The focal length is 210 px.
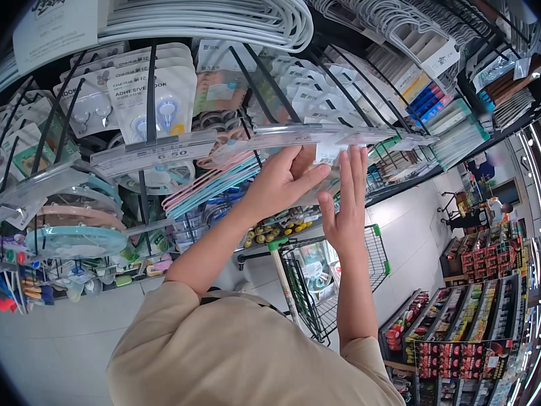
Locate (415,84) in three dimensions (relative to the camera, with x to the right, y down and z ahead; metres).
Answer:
(0.426, -0.361, 0.432)

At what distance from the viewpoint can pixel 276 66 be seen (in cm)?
32.9

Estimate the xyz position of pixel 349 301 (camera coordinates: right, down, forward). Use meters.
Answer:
(0.149, 0.186, 0.341)

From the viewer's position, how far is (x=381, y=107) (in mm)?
447

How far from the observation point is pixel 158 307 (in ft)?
0.841

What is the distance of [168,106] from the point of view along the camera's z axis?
0.268m

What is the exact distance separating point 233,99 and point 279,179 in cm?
24.6

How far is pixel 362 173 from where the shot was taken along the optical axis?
0.294 m

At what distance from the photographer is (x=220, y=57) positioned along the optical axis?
295 millimetres

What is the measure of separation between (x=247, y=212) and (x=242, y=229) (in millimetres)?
31

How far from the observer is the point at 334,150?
27.1cm

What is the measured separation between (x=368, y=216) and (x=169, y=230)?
2.297 meters

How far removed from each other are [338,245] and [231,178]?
1.418 feet

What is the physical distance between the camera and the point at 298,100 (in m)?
0.295

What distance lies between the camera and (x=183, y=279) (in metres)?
0.360

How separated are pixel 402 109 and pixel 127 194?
102.4cm

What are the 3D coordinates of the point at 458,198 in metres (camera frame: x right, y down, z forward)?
(4.001, -0.130, 3.082)
